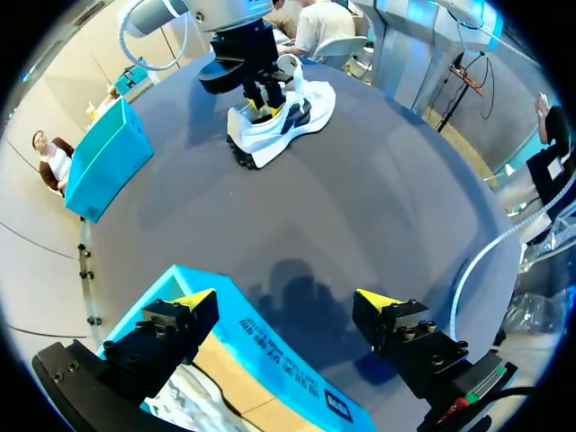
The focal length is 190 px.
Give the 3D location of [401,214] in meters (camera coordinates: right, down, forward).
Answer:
(0.215, -0.011, 0.308)

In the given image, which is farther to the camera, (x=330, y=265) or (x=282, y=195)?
(x=282, y=195)

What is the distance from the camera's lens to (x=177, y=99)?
1.696ft

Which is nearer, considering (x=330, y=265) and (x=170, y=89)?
(x=330, y=265)

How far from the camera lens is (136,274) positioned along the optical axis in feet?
1.004

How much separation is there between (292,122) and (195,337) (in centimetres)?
35.7

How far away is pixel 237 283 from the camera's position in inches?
11.45

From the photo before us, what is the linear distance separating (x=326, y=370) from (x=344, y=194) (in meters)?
0.304

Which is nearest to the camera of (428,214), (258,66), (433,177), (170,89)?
(258,66)

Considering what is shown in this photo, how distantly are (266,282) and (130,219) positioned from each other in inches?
14.83

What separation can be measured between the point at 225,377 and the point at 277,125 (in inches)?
17.67

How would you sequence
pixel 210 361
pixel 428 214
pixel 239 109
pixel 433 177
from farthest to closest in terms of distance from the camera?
pixel 239 109
pixel 433 177
pixel 428 214
pixel 210 361

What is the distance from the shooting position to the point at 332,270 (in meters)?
0.287

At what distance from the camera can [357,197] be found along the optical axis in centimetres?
32.6

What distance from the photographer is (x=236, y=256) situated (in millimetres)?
306

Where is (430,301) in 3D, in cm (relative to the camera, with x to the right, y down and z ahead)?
(26.0, 14.6, 24.7)

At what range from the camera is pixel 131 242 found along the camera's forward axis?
333 mm

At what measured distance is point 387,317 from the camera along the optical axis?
69mm

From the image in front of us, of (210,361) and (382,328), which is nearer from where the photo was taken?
(382,328)

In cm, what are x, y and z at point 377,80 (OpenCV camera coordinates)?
(44.1, -67.7, 65.8)

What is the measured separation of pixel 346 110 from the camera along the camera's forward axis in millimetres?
409

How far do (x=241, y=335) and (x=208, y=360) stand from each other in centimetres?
16.6

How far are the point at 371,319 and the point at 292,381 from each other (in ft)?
0.479
